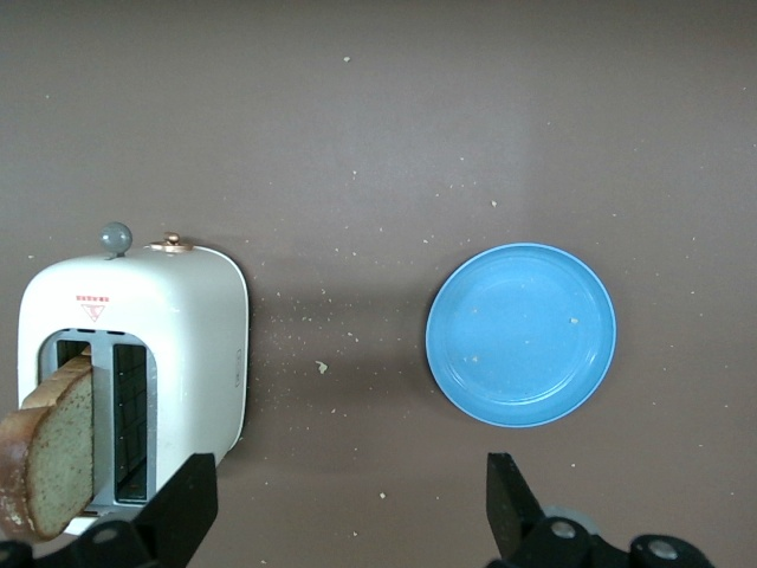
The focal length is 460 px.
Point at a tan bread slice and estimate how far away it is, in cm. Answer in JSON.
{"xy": [45, 437], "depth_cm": 29.1}
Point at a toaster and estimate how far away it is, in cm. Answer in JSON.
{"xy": [159, 312], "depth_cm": 33.2}
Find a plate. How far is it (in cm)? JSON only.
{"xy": [522, 330], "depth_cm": 49.5}
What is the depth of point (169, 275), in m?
0.352
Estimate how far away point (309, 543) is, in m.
0.536
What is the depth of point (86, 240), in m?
0.481
